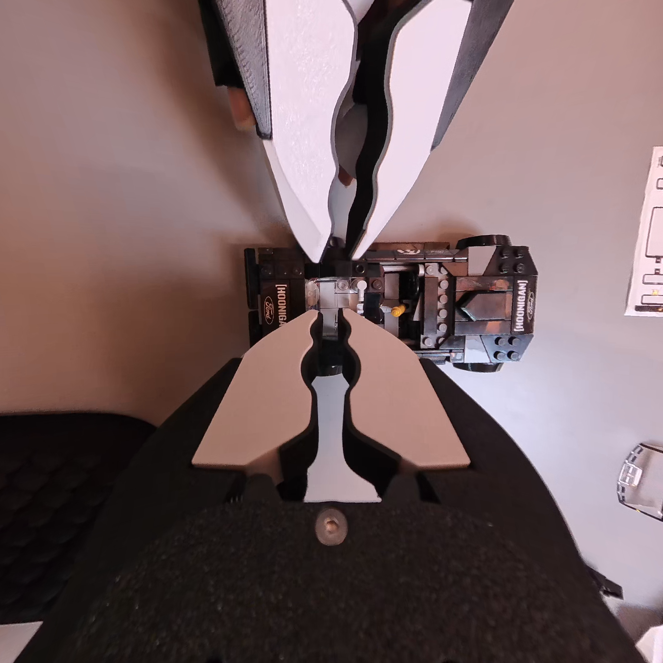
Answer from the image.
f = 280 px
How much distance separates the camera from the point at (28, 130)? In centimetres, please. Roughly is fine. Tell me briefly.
Depth: 15 centimeters.
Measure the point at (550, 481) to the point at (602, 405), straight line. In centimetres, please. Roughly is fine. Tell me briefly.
approx 7 centimeters
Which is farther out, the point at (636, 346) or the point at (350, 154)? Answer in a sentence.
The point at (636, 346) is further away.
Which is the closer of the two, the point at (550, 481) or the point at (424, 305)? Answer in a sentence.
The point at (424, 305) is closer.
